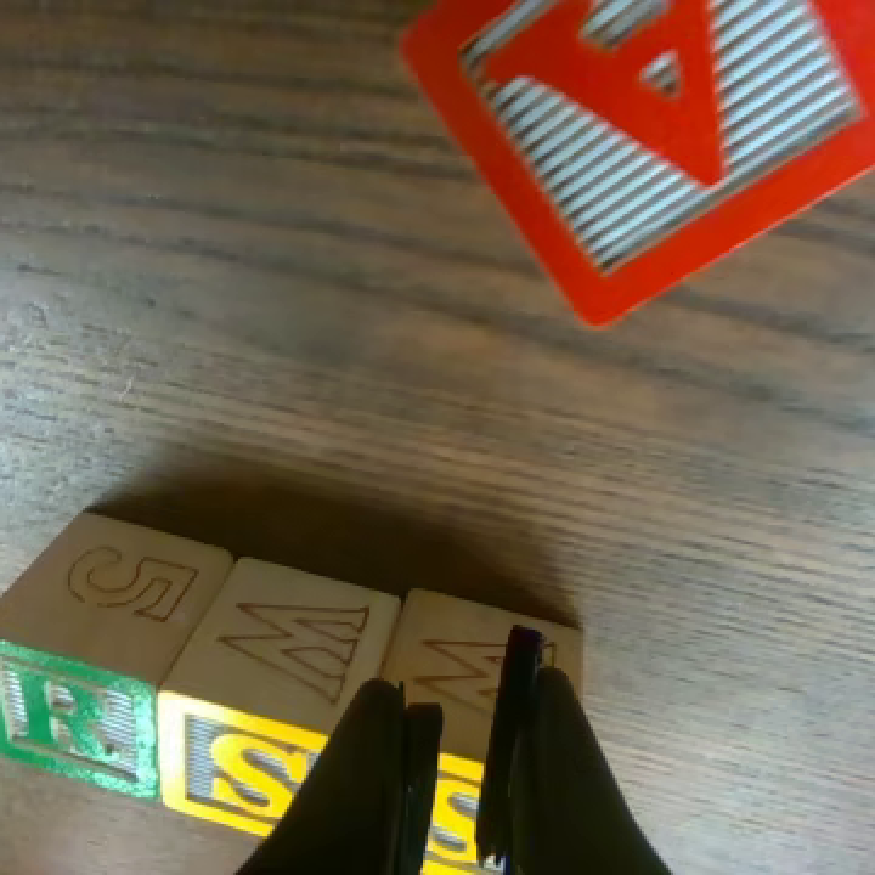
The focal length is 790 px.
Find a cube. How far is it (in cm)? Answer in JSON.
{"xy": [81, 635], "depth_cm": 11.7}
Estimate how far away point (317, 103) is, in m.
0.099
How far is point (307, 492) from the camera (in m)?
0.130
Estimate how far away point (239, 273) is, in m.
0.113
